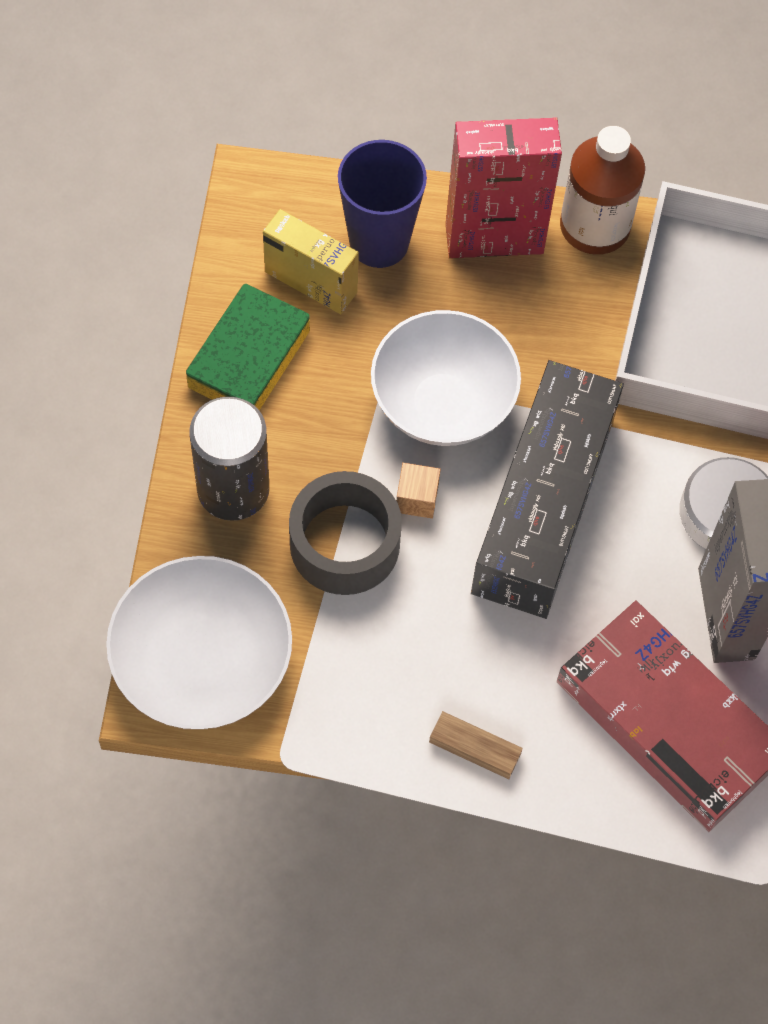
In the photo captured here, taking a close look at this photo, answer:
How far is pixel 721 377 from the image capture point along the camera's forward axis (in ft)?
6.308

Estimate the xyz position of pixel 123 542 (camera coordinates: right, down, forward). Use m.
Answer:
(-0.337, 0.040, 2.655)

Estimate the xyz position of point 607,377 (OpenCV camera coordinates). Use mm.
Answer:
(210, -126, 1923)

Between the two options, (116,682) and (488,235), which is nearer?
(116,682)

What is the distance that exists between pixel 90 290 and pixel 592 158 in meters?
1.102

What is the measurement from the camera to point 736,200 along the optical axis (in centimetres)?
194.9

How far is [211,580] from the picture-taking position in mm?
1807

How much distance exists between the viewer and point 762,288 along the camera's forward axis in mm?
1964

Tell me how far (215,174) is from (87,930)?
957mm

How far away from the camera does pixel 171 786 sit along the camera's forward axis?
252.0cm

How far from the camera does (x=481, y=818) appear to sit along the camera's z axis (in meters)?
2.514

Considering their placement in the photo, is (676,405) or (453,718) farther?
(676,405)

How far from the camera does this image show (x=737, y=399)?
1860 mm

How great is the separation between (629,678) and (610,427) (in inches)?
9.66

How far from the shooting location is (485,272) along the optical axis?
196.7 centimetres

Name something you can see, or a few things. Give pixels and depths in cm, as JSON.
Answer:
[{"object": "box", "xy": [310, 261], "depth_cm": 189.0}, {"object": "block", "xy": [418, 490], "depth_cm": 182.9}]

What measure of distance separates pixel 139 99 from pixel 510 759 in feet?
4.966
